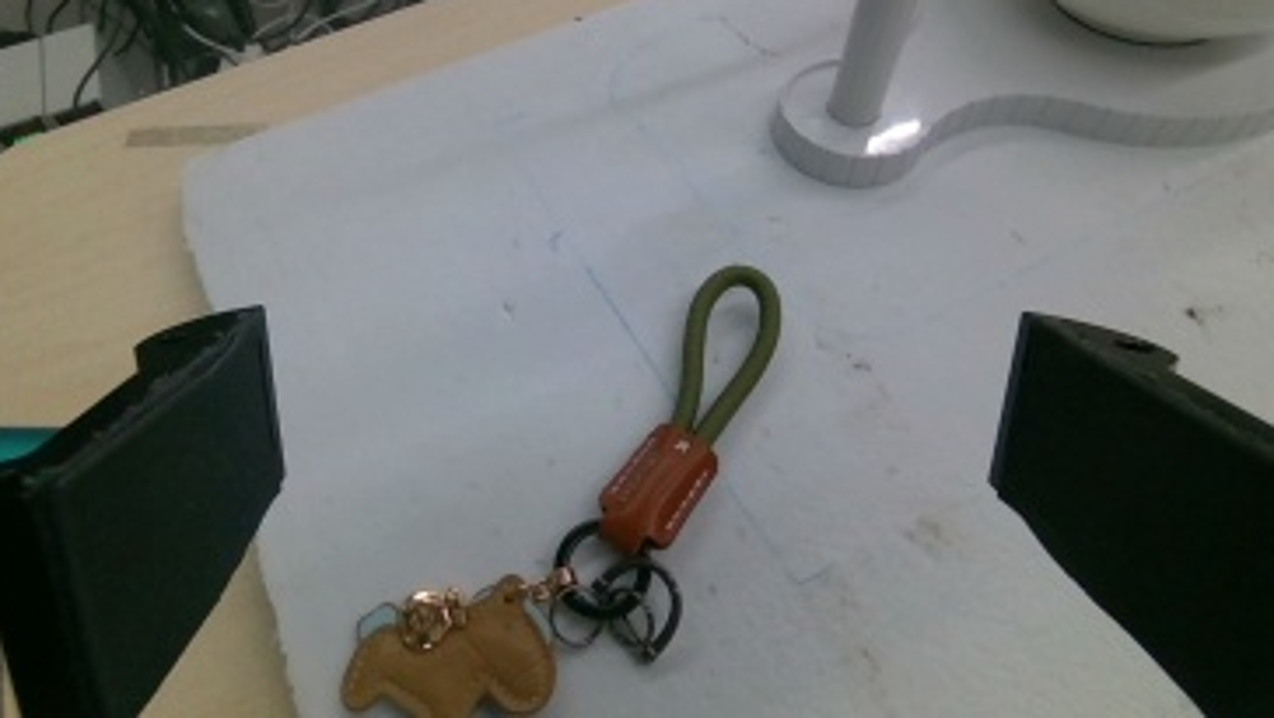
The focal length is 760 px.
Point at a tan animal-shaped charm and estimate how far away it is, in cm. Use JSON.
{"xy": [460, 656], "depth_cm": 20.3}
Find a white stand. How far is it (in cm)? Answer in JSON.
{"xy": [999, 61], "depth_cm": 30.9}
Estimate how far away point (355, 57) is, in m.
0.385
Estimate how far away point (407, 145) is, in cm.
32.3
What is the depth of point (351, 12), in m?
1.397
